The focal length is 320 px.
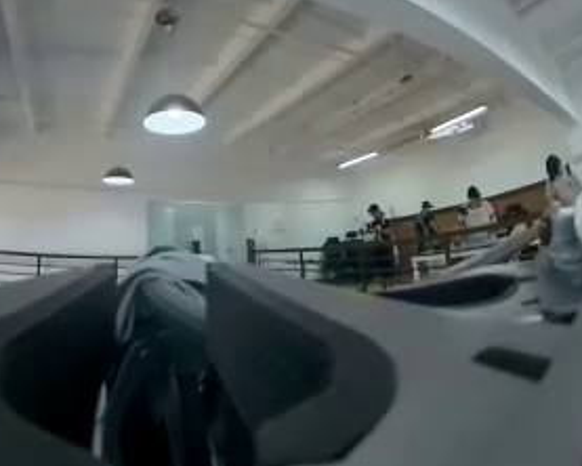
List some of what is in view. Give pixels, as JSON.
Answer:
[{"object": "garment", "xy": [164, 276]}, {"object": "chair", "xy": [160, 416]}]

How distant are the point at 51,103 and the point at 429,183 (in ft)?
26.40

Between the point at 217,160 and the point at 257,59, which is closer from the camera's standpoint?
the point at 257,59

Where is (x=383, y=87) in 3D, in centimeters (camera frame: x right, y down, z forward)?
(178.4, -244.7, 551.8)

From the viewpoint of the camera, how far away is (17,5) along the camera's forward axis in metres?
1.66

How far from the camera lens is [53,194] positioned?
473.0 cm

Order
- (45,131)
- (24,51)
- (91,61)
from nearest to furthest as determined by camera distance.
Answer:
1. (24,51)
2. (91,61)
3. (45,131)

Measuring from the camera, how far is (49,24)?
7.161 ft

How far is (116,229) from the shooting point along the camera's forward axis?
219.93 inches

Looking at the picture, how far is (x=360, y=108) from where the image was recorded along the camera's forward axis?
20.076 feet

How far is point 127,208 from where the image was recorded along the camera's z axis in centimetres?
568.1

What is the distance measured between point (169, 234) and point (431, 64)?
5639mm

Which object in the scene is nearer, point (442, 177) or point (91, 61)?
point (91, 61)

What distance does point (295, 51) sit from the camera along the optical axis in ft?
13.66

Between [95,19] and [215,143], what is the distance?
4330 millimetres

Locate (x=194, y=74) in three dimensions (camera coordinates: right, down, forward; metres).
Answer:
(-1.352, -2.341, 4.205)

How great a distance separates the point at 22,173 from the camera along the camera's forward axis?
4299 mm

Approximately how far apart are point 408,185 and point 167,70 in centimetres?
615.7
